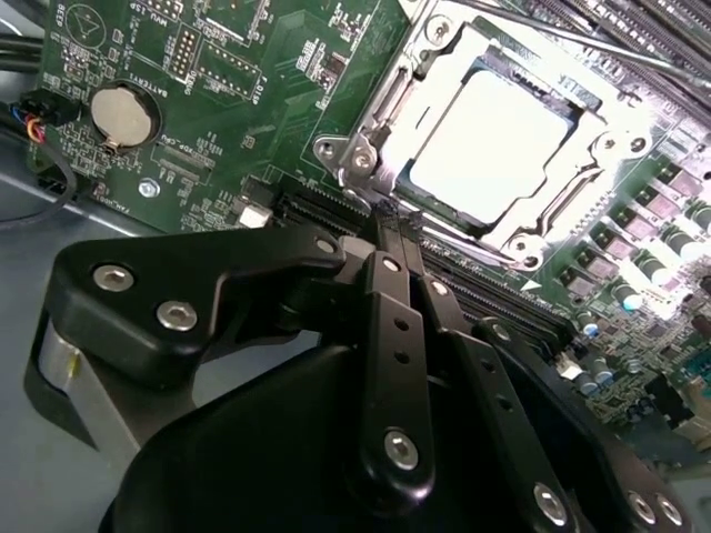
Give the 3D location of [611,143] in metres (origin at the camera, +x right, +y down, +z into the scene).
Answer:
(0.087, -0.041, 0.148)

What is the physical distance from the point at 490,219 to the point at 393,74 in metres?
0.062

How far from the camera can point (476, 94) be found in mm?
138

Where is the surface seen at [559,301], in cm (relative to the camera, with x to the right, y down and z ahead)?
(8.9, 1.6, 19.0)

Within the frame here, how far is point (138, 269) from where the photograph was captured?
0.077 meters

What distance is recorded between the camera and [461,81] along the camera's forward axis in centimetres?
13.7

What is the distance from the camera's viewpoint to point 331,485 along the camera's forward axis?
0.061 m

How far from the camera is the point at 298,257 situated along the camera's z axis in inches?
4.02

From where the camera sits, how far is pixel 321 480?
6.1cm

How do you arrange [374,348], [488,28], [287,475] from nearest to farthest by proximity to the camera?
1. [287,475]
2. [374,348]
3. [488,28]

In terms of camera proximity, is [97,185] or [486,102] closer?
[486,102]

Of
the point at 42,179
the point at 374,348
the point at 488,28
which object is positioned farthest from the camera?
the point at 42,179

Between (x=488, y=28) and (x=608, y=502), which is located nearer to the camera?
(x=608, y=502)

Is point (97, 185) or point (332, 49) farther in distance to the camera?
point (97, 185)

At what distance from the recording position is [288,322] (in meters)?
0.107

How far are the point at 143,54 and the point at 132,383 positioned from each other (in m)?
0.119

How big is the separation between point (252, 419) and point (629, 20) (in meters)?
0.153

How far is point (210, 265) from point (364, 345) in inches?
1.32

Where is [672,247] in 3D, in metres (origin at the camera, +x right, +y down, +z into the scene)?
(0.125, -0.007, 0.171)

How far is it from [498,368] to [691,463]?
0.172 metres

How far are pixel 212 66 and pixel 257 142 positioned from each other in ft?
0.092

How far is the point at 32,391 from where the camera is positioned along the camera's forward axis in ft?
0.262

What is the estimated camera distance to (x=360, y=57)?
141 millimetres
